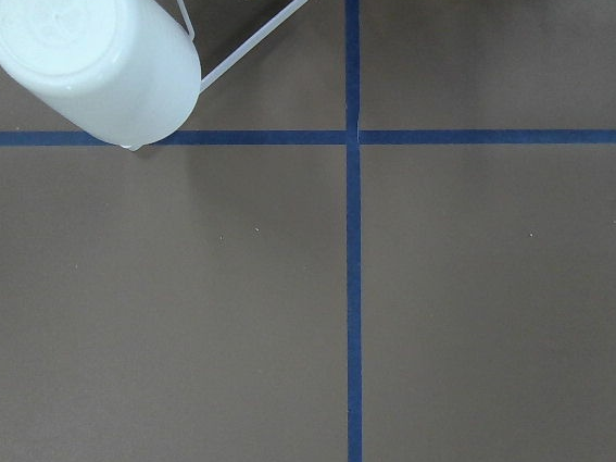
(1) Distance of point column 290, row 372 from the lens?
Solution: 35.5 cm
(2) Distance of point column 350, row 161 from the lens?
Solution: 35.2 cm
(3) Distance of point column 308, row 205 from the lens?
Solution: 35.2 cm
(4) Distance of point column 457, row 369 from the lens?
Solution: 35.6 cm
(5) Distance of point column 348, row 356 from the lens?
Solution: 35.5 cm
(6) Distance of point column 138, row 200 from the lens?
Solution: 35.0 cm
